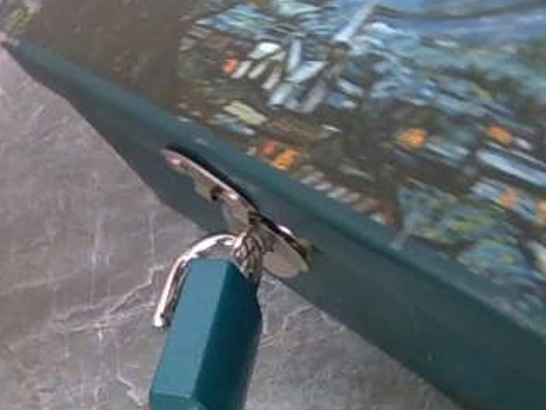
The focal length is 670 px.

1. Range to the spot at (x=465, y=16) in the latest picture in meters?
About 0.097m
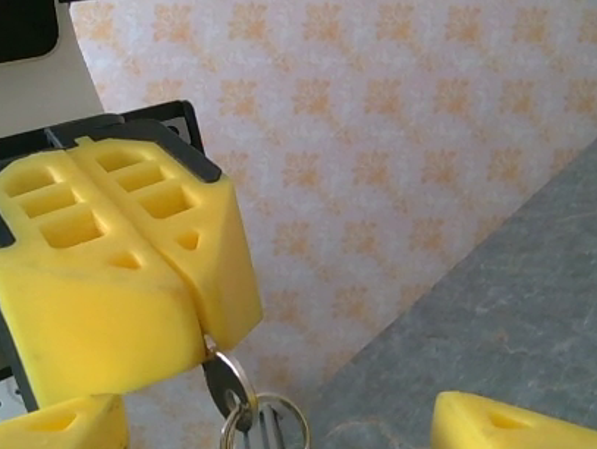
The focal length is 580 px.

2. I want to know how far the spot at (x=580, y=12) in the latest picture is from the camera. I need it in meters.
About 0.769m
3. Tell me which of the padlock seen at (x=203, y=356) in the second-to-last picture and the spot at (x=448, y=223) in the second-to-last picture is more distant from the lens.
The padlock seen at (x=203, y=356) in the second-to-last picture
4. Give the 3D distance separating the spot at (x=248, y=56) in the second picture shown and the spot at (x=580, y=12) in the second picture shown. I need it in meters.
About 0.451m
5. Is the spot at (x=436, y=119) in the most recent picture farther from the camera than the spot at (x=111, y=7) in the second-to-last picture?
Yes
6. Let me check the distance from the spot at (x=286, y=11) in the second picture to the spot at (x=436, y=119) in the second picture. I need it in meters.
About 0.244m
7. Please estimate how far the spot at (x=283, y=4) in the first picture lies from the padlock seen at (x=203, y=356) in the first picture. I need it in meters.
About 0.059m
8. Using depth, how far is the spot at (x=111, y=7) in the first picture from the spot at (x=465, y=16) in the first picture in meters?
About 0.073m
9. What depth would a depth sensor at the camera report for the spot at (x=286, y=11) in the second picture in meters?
About 0.712m
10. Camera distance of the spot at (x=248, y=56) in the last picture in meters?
About 0.716m
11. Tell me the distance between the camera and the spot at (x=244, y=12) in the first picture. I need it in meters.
About 0.118m
